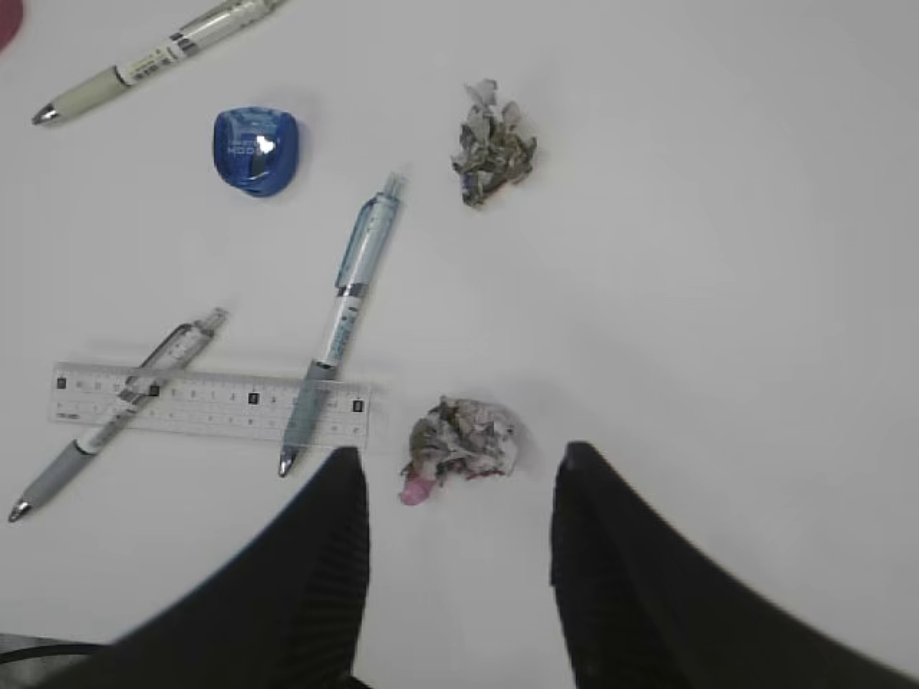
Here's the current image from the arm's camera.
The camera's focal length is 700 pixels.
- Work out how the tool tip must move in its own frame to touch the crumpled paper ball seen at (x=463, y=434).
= right by 0.6 cm, then down by 9.8 cm, then forward by 15.5 cm
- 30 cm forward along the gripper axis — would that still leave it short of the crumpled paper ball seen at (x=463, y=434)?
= no
